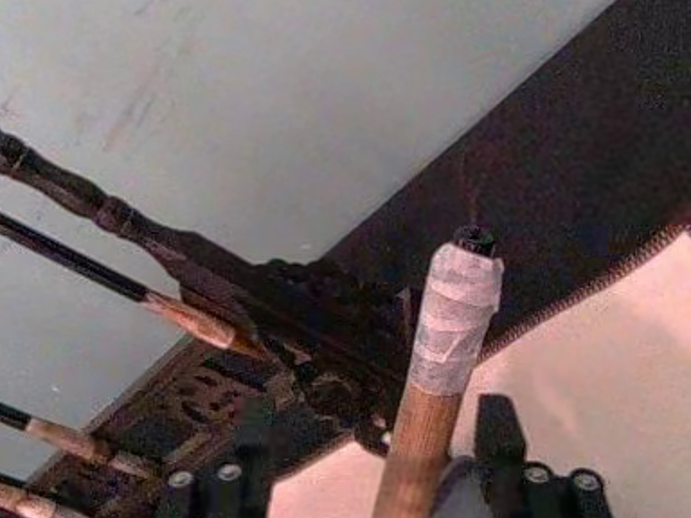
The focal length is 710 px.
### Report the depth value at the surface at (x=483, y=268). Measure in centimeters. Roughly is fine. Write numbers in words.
fourteen centimetres

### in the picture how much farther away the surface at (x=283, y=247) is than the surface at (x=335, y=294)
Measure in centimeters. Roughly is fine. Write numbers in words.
nineteen centimetres

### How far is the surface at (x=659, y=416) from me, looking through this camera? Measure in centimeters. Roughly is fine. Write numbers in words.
twenty-three centimetres

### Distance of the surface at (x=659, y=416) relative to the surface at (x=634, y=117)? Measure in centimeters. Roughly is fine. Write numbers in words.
thirteen centimetres

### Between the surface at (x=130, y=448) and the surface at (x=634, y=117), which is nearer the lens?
the surface at (x=634, y=117)

